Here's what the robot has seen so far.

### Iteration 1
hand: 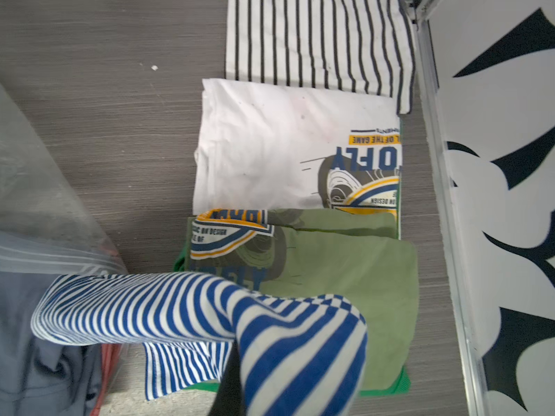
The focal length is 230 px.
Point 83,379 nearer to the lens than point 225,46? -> Yes.
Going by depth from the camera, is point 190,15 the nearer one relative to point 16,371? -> No.

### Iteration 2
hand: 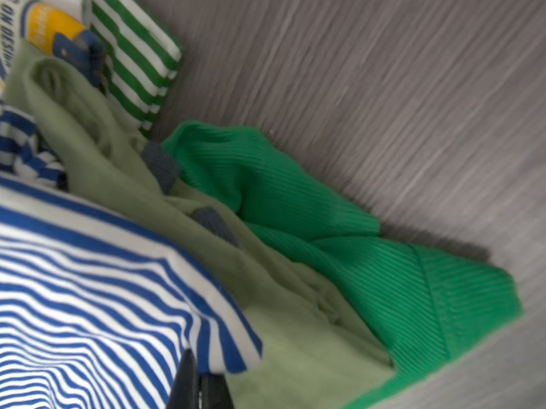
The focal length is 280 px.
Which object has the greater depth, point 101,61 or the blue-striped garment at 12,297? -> Point 101,61.
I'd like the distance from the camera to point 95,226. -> 7.4 cm.

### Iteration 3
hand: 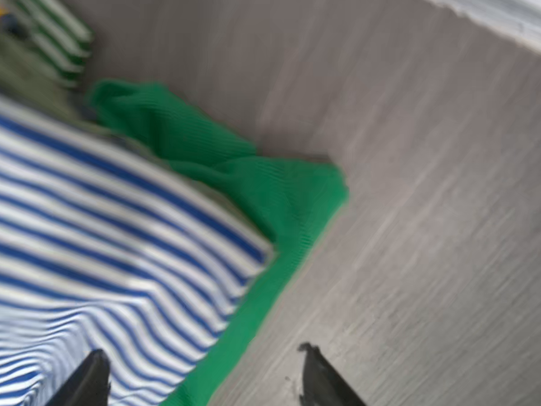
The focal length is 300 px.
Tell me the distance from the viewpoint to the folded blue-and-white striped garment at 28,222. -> 10.2 cm.
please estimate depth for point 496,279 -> 15.1 cm.
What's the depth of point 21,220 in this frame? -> 10.1 cm.

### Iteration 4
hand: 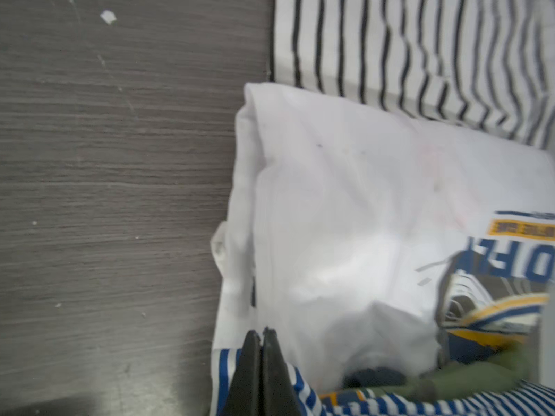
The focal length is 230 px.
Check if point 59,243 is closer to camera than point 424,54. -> Yes.
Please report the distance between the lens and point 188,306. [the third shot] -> 13.1 cm.
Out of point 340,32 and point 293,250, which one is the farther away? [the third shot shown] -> Point 293,250.
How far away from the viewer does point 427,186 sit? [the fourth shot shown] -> 14.9 cm.
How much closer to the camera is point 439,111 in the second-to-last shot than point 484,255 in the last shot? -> 3.2 cm.
